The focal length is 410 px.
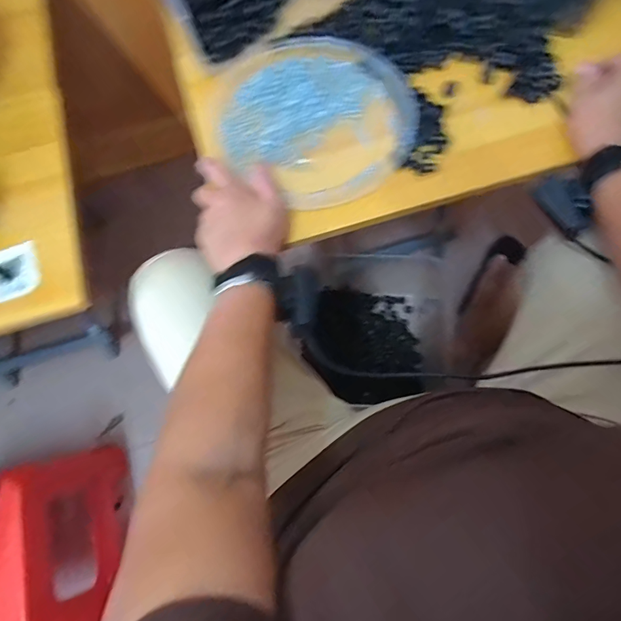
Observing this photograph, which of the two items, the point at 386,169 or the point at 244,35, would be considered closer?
the point at 386,169

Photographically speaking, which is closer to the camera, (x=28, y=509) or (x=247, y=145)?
(x=247, y=145)

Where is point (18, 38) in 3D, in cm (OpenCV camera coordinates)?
(-38.5, -35.8, 54.5)

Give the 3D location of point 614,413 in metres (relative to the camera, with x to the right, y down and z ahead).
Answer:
(0.291, 0.099, 0.398)

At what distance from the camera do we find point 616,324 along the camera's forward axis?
1.367 feet

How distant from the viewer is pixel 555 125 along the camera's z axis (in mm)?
464

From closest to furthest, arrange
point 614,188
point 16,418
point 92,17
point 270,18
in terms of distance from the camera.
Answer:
point 614,188
point 270,18
point 92,17
point 16,418

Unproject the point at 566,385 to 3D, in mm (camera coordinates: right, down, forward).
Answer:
(259, 76, 420)

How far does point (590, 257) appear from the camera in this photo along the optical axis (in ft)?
1.455

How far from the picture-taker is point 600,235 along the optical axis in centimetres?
43.0

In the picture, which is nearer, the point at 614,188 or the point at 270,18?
the point at 614,188

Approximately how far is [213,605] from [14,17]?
2.424ft

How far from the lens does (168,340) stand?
470mm

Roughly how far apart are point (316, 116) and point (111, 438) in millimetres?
808

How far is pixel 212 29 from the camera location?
0.512 m

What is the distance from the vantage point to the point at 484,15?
516 millimetres

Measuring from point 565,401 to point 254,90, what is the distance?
1.606 ft

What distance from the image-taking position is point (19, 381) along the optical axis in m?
0.921

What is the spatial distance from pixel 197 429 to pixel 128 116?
0.775m

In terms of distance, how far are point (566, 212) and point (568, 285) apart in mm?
81

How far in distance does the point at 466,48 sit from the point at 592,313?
0.353m

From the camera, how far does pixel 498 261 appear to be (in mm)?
876

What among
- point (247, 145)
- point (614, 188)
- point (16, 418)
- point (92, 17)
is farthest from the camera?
point (16, 418)
